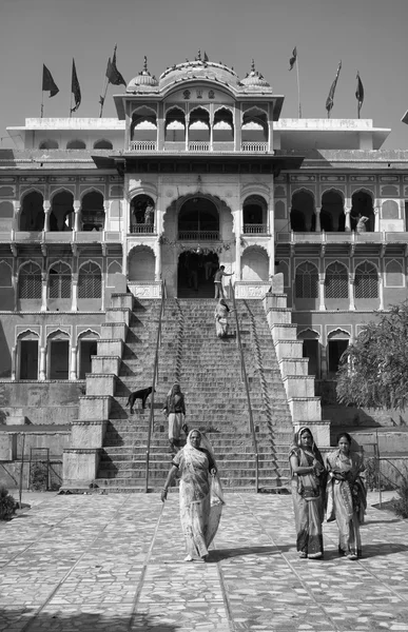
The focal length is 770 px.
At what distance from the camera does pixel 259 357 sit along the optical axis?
24422 millimetres

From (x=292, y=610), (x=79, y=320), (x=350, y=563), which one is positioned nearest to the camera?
(x=292, y=610)

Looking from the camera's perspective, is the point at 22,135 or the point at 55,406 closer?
the point at 55,406

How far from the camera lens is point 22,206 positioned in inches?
1464

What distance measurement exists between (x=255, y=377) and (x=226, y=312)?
13.0 ft

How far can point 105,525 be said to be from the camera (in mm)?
12258

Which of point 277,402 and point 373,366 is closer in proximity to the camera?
point 373,366

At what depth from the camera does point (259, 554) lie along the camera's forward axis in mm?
9773

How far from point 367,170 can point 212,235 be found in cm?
799

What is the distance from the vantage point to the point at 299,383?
71.8 ft

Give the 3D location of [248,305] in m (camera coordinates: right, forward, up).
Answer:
(1.68, 29.12, 0.38)

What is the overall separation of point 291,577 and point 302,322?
27469 millimetres

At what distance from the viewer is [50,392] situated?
29.9m

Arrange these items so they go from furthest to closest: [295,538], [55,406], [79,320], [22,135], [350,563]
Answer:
[22,135], [79,320], [55,406], [295,538], [350,563]

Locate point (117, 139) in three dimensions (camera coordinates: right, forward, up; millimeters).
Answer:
(-4780, 42531, 9765)

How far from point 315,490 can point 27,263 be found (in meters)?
28.9

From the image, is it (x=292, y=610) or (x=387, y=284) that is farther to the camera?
(x=387, y=284)

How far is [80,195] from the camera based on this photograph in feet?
120

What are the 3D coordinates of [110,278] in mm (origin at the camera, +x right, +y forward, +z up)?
(-4403, 36094, 1756)

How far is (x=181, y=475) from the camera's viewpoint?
987cm

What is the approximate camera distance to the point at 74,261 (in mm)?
36312

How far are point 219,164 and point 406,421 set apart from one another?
572 inches

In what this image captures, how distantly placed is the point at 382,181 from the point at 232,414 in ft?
64.9
